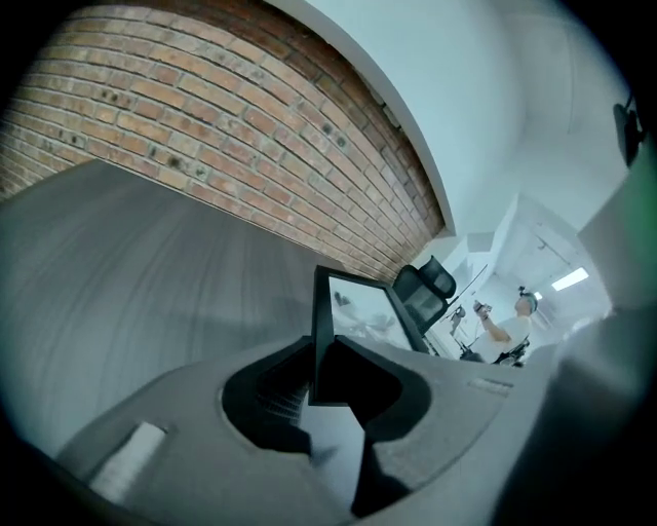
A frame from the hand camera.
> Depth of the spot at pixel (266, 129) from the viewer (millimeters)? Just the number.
391
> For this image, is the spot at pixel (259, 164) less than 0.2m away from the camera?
no
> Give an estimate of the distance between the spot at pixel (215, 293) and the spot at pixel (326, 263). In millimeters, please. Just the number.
539
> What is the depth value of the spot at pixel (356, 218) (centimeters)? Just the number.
74.9
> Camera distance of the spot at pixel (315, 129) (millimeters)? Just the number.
443
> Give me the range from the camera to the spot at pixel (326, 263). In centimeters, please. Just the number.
75.0
